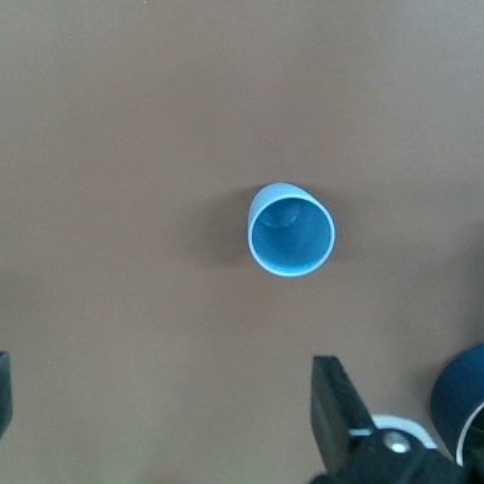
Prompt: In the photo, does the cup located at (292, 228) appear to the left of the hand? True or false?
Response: False.

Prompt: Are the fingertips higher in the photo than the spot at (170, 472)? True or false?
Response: True.

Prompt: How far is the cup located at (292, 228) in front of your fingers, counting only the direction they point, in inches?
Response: 15.4

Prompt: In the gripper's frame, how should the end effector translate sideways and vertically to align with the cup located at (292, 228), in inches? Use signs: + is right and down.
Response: [4.5, 1.5]

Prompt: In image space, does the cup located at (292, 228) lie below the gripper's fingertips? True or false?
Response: False.

